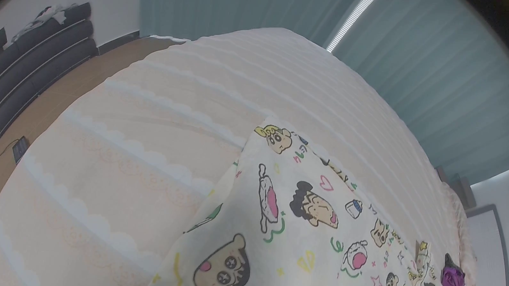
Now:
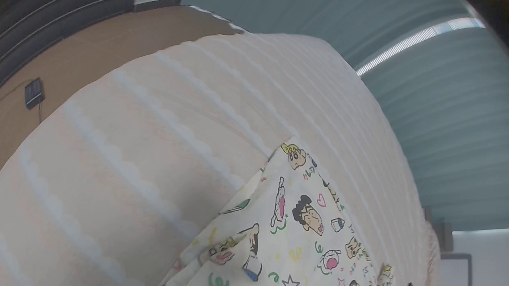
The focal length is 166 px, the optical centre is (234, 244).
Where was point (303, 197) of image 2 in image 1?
[300, 184]
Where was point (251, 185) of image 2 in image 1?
[224, 185]
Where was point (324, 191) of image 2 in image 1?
[326, 171]
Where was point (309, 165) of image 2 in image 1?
[297, 144]
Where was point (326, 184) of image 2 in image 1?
[326, 162]
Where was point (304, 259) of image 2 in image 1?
[321, 266]
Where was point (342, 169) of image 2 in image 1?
[340, 143]
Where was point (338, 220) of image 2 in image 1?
[353, 202]
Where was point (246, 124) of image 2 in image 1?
[205, 118]
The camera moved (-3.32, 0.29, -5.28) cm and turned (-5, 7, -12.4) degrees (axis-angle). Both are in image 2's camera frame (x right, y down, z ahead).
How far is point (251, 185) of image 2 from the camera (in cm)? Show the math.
In image 1: (224, 185)
Lens distortion: small
Corrected for the turn = (224, 185) rotated by (5, -7, 12.4) degrees = (218, 164)
Disparity in x = 218 − 251 = -33 px
Pixels from centre = 218 − 234 = -16 px
Depth = (focal length × move right − pixels from centre × move ahead) / disparity = (166 × (-3.32) − (-16) × (-5.28)) / (-33) = (-551.12 − 84.48) / (-33) = -635.6 / (-33) = 19.3 cm
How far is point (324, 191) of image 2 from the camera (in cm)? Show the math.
In image 1: (326, 171)
Lens distortion: too large to triangulate
Depth by eye ≈ 24.4 cm
